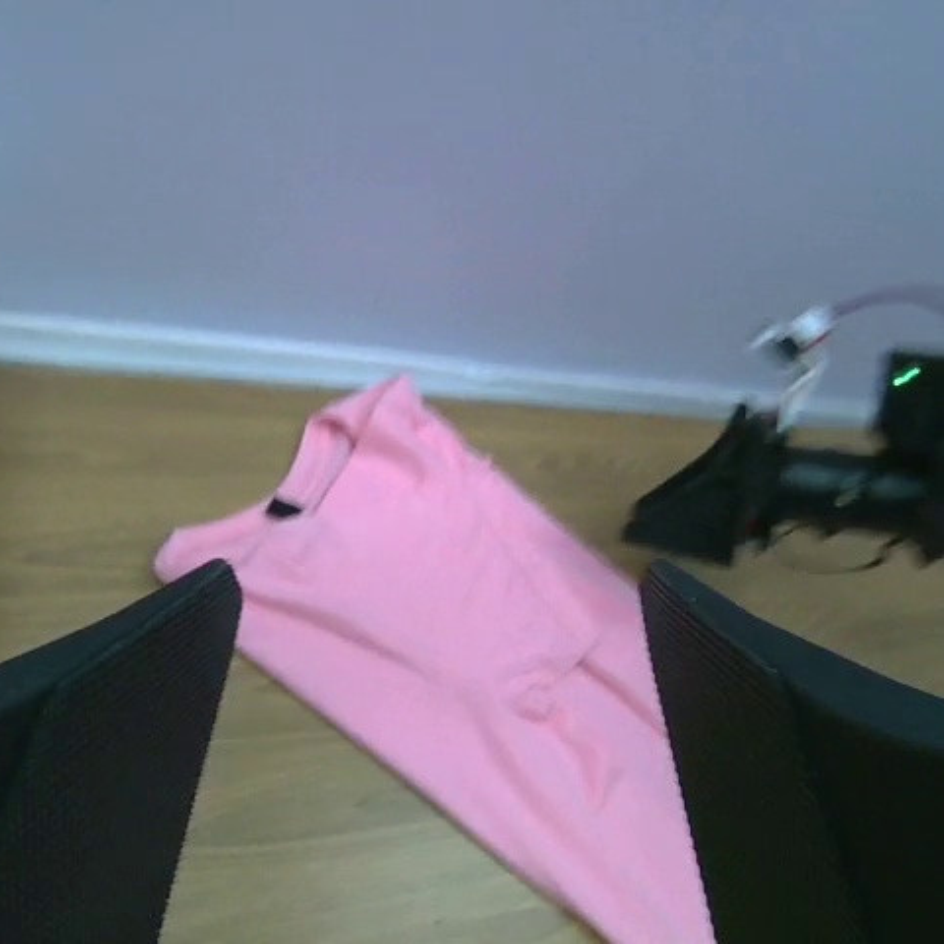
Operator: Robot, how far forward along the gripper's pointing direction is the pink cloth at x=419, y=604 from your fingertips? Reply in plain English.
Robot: Looking down the gripper's axis, the fingertips are behind the pink cloth by 183 mm.
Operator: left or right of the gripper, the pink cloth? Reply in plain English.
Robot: The lateral correction needed for the pink cloth is to the left.
